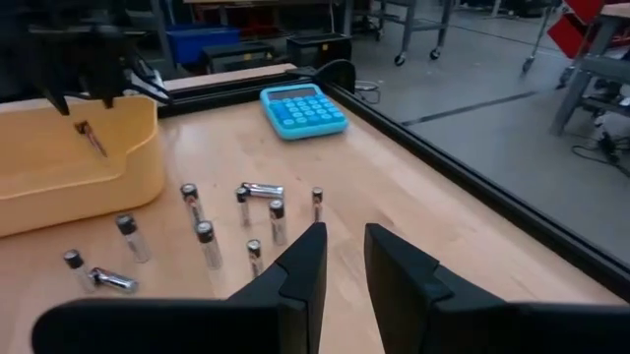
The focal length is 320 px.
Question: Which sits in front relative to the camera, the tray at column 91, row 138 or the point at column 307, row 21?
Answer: tray at column 91, row 138

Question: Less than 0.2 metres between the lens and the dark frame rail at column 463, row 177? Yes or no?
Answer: no

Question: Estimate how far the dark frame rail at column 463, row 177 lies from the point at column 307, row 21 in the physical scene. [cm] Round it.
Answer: 309

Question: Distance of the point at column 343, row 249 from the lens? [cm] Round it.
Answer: 30

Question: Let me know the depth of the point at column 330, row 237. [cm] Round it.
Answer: 31

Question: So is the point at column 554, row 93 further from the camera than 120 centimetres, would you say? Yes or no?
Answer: yes

